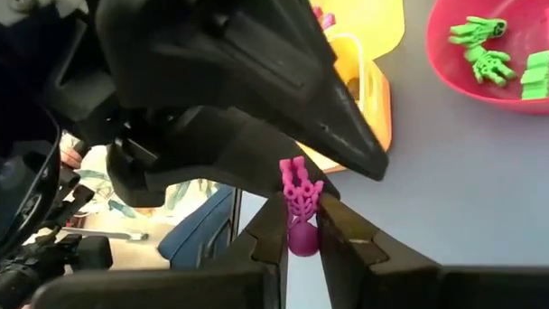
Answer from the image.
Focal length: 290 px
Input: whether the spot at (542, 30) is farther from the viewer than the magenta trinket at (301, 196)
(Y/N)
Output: Y
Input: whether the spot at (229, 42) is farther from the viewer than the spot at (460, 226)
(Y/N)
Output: N
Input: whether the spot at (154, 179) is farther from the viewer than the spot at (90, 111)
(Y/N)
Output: Y
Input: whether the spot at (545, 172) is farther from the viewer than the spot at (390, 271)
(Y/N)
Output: Y
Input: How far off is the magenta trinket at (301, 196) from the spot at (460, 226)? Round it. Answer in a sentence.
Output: I'd say 14 cm.
